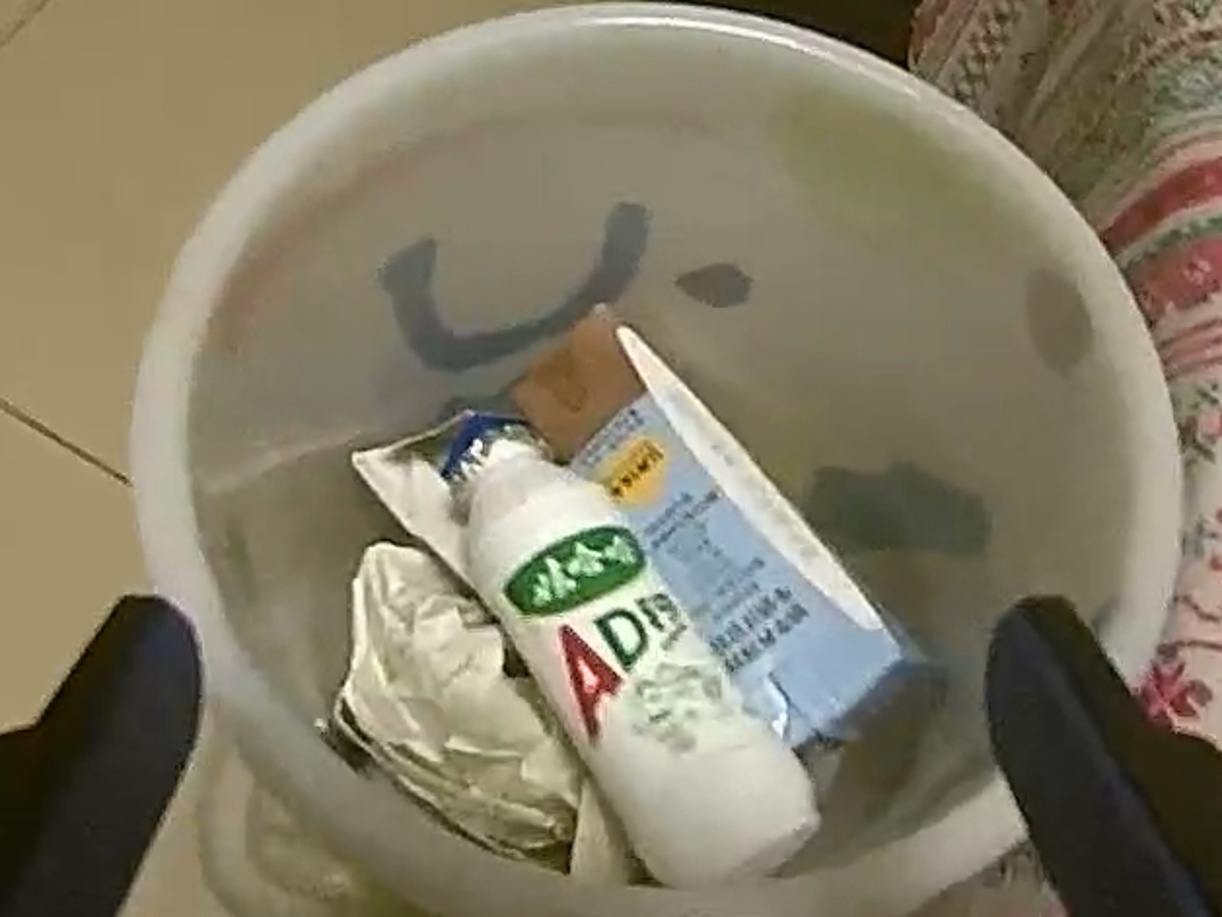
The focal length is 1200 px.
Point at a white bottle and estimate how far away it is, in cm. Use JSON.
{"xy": [699, 783], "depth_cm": 21.2}
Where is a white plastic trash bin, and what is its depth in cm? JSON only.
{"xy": [839, 256], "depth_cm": 28.2}
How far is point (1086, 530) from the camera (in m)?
0.206
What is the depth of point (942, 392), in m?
0.274
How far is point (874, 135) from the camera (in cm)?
24.9
